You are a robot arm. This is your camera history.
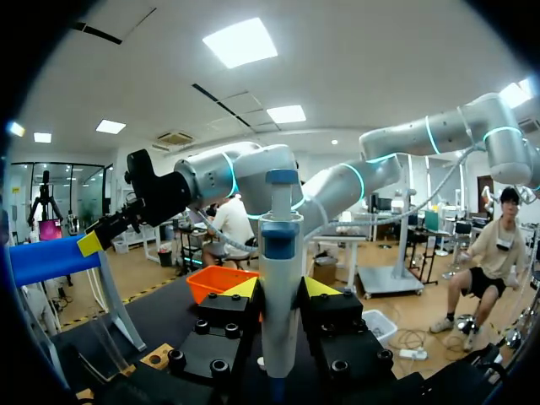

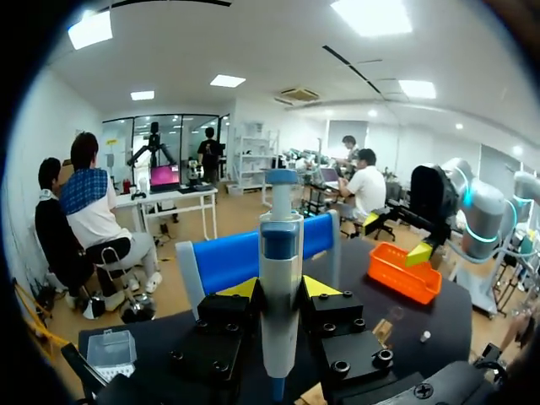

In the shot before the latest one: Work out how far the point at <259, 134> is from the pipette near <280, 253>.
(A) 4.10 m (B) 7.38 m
(A) 4.10 m
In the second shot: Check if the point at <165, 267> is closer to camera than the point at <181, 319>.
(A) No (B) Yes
(A) No
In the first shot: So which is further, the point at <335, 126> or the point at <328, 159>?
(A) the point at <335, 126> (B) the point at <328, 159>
(B) the point at <328, 159>
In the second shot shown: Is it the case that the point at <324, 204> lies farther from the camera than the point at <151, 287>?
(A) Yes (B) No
(A) Yes
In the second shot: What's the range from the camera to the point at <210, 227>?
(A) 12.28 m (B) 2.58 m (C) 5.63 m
(B) 2.58 m
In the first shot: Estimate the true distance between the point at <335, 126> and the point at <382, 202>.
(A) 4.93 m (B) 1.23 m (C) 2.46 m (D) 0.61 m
(C) 2.46 m
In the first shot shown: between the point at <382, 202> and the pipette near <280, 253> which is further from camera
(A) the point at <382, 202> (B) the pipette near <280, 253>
(A) the point at <382, 202>
